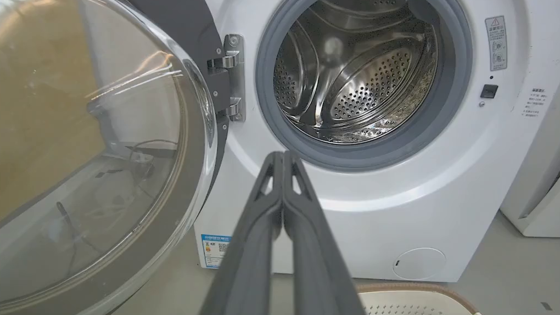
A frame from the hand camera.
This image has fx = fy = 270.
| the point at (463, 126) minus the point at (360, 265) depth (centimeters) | -16.1 |
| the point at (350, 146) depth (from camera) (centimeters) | 50.9 |
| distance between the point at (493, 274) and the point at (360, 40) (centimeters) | 70.2 |
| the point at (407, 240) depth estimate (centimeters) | 55.4 |
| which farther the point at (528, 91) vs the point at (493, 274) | point at (493, 274) |
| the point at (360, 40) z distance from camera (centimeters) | 69.3 |
